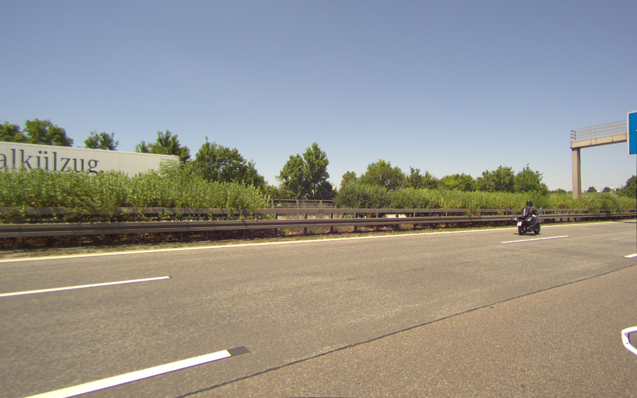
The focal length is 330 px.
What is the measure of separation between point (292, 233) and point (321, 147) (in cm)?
2941

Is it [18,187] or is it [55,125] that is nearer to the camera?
[18,187]

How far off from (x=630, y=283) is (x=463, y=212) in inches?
509

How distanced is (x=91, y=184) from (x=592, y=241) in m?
17.2

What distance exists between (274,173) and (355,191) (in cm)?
2463

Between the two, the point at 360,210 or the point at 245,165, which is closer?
the point at 360,210

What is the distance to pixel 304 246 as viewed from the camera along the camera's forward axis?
9735mm

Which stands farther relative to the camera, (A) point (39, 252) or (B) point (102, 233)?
(B) point (102, 233)

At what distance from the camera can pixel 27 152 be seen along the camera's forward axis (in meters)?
16.9

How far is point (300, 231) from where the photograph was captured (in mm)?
13308

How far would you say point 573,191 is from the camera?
30347mm

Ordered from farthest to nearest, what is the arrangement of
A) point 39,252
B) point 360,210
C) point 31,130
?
point 31,130 > point 360,210 > point 39,252

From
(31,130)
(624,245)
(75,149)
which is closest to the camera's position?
(624,245)

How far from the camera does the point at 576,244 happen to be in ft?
36.9

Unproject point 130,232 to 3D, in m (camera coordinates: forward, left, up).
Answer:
(10.09, 5.89, -0.92)

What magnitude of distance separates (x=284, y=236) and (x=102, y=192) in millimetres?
5759

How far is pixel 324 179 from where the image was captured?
138ft

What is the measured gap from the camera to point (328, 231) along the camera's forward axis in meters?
13.5

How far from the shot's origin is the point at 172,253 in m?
8.11

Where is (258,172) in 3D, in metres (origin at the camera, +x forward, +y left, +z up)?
(35.24, 6.72, 2.99)

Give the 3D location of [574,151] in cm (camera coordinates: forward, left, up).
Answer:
(3048, -2369, 450)

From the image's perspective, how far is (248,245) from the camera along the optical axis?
31.6 ft

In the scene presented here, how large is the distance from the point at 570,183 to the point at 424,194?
21683mm
